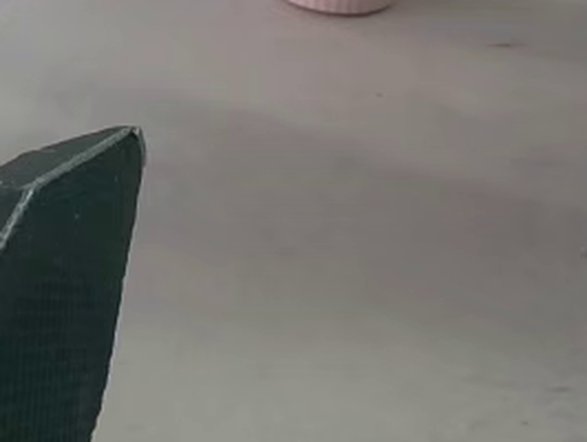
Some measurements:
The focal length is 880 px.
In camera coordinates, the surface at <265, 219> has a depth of 30 cm.
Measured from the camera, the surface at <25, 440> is 7 cm away.
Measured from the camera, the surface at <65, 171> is 8 cm away.
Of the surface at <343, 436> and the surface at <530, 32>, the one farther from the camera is the surface at <530, 32>.
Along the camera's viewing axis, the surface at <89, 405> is 9 cm out.
